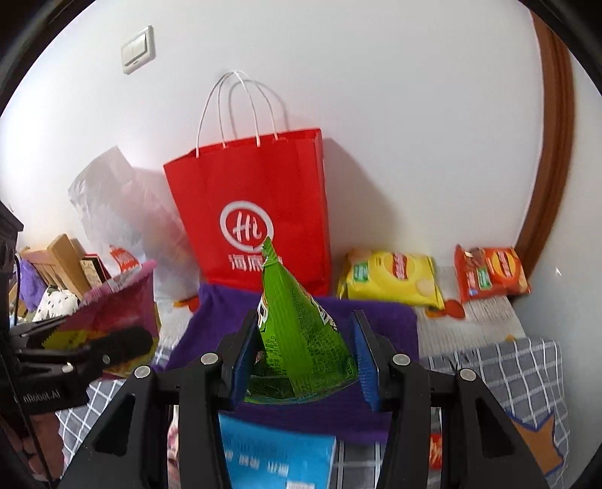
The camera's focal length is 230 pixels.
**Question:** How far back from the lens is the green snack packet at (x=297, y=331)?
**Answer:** roughly 8.6 cm

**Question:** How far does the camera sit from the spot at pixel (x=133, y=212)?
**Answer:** roughly 30.5 cm

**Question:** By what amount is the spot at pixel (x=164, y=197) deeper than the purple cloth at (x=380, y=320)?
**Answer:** roughly 7.9 cm

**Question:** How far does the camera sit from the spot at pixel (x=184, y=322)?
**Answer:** roughly 37.9 cm

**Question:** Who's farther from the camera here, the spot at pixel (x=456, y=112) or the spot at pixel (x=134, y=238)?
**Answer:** the spot at pixel (x=134, y=238)

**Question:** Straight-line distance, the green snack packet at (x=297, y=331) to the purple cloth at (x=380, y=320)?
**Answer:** roughly 27.9 cm

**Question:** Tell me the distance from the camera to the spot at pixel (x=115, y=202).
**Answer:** roughly 27.5 cm

